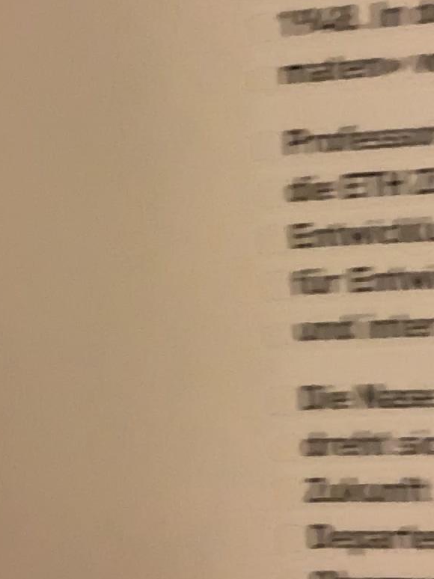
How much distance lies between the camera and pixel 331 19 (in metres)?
0.81

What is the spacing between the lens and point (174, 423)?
34.1 inches

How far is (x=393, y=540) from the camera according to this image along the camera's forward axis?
0.84m

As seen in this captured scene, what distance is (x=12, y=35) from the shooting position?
0.86 meters

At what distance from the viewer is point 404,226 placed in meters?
0.83

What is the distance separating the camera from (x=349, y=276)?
32.8 inches

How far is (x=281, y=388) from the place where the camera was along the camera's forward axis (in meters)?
0.85

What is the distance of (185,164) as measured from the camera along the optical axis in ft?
2.76
